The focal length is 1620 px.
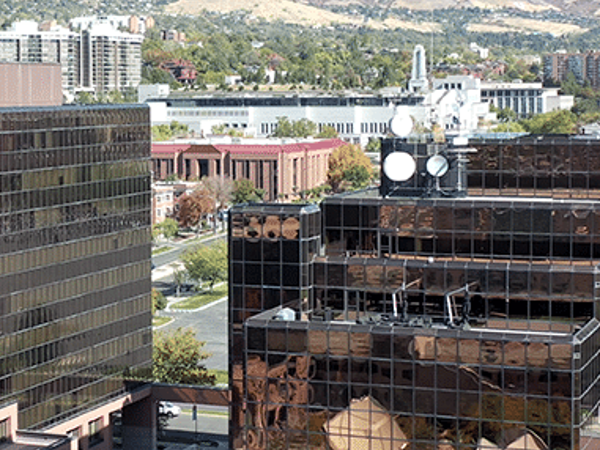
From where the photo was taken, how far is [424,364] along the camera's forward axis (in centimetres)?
5945

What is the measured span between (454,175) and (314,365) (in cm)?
1446

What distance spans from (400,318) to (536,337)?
7.80 m

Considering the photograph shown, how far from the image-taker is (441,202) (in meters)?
68.4

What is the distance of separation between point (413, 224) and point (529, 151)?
1111 cm

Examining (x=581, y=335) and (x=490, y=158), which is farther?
(x=490, y=158)

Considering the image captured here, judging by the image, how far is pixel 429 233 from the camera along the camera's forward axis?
226 feet

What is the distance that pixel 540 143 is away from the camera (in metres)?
77.6

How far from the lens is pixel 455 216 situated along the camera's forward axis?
68.3 m

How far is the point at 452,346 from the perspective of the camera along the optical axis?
5894 cm

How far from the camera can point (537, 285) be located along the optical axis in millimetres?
65272

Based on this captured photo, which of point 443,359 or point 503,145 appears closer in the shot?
point 443,359

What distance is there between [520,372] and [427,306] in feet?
31.1

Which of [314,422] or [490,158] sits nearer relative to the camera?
[314,422]

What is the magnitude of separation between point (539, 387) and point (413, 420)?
4732mm

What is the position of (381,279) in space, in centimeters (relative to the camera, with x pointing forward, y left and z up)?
(6751, -336, -224)

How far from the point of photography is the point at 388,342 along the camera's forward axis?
59785mm

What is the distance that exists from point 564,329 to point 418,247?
7767 mm

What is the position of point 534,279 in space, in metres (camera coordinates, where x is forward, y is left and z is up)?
(65.25, -9.23, -2.14)

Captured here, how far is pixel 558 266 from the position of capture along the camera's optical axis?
65780mm

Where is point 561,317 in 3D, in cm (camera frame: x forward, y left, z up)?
(6513, -1024, -362)
